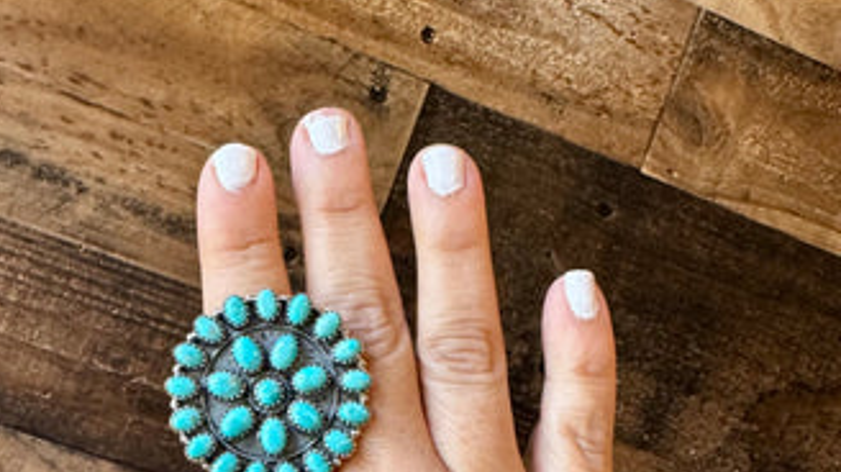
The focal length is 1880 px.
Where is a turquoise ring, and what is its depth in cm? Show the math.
Position in the image: (270, 393)
Edges: (167, 393), (367, 391)
Size in pixels = √((367 − 167)² + (393 − 391)²) = 200 px
Actual size ≈ 3.8 cm
Distance = focal length × actual size ÷ size in pixels = 1880 × 3.8 ÷ 200 = 35.7 cm
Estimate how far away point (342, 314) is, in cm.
36.8
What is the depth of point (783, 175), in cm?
42.6
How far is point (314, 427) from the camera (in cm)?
35.6
